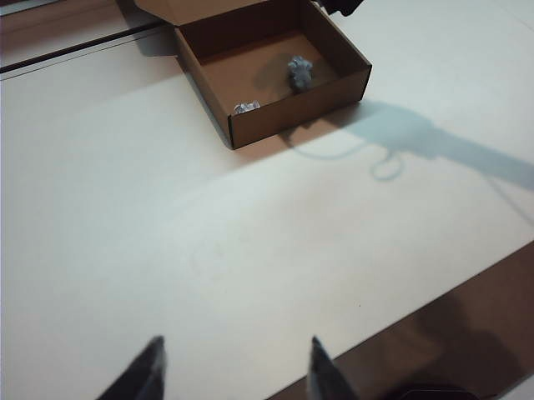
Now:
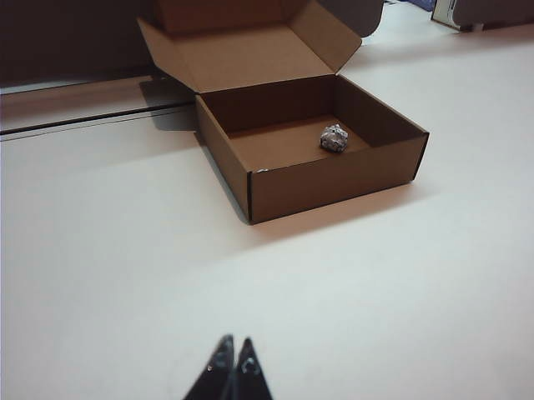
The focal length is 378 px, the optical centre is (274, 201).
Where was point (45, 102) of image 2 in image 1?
[33, 28]
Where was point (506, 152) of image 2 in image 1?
[444, 65]
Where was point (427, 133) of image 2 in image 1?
[370, 65]
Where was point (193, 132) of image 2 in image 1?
[175, 57]
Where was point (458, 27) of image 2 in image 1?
out of view
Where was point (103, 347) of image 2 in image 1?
[146, 245]
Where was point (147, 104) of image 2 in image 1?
[128, 25]
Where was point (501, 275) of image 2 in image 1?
[411, 179]
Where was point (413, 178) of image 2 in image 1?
[361, 99]
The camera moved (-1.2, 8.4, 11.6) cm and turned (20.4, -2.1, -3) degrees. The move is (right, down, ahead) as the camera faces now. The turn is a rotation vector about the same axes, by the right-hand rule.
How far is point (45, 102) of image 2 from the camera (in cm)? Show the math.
Same point in image 1: (33, 28)
Lens distortion: small
With the camera's turn undone = (33, 28) rotated by (-20.4, 2.1, 3) degrees = (78, 165)
Shift in y = 165 - 102 = 63 px
Pixels from centre = 165 - 201 = -36 px
Depth = (focal length * move down - pixels from centre * move ahead) / shift = (378 * 8.4 - (-36) * 11.6) / 63 = (3175.2 - (-417.6)) / 63 = 3592.8 / 63 = 57.0 cm
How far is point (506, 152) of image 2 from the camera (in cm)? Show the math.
Same point in image 1: (444, 65)
Lens distortion: small
With the camera's turn undone = (444, 65) rotated by (-20.4, 2.1, 3) degrees = (454, 213)
Shift in y = 213 - 152 = 61 px
Pixels from centre = 213 - 201 = 12 px
Depth = (focal length * move down - pixels from centre * move ahead) / shift = (378 * 8.4 - 12 * 11.6) / 61 = (3175.2 - 139.2) / 61 = 3036 / 61 = 49.8 cm
